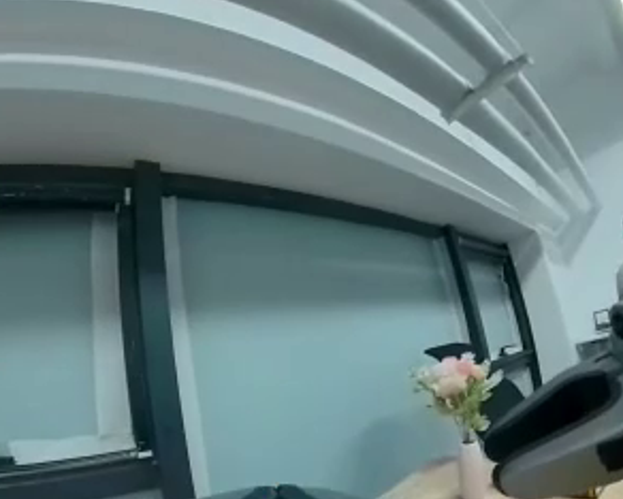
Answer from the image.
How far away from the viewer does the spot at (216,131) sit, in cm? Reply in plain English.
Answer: Somewhere near 95 centimeters.
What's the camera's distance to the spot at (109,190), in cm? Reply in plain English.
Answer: I'd say 88 centimeters.
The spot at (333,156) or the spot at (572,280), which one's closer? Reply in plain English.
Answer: Should be the spot at (333,156).
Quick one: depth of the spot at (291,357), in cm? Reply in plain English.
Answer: The camera is 107 centimeters from the spot at (291,357).
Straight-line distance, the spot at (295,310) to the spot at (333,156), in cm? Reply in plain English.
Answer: approx 58 centimeters
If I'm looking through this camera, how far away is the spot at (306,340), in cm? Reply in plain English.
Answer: 113 centimeters from the camera.
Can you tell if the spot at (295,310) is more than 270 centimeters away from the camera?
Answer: Nope.
